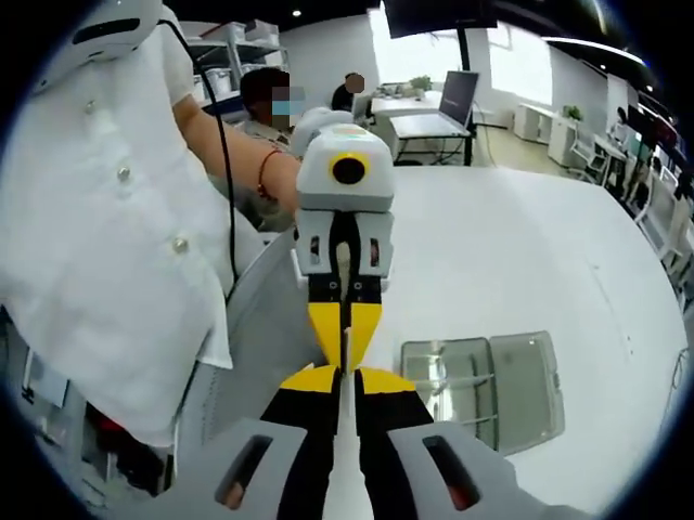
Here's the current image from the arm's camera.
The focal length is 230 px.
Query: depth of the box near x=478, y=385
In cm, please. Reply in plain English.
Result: 23.9 cm or so.
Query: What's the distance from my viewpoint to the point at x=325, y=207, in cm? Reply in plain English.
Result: About 17.8 cm.
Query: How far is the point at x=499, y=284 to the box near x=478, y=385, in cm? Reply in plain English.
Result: 18.9 cm
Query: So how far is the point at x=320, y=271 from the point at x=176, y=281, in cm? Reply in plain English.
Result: Approximately 12.1 cm.
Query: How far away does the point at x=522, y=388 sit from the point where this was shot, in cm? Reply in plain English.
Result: I'd estimate 20.0 cm.
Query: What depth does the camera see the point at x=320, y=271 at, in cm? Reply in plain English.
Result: About 15.7 cm.
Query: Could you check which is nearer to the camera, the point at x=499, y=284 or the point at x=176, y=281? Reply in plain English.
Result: The point at x=176, y=281 is nearer.
